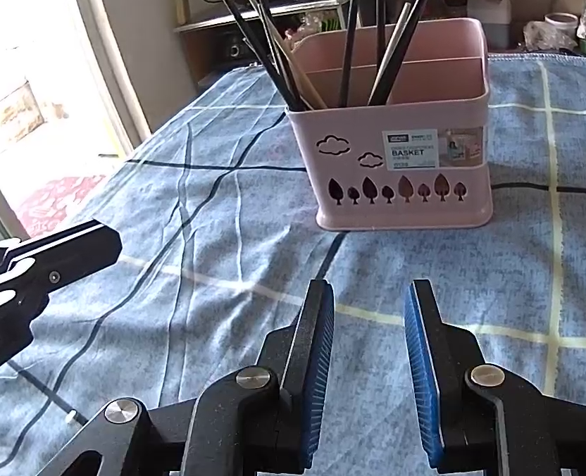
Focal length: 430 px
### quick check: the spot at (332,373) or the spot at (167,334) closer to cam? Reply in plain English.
The spot at (332,373), it seems.

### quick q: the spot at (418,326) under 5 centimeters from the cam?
no

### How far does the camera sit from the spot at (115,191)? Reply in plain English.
About 52.7 centimeters from the camera.

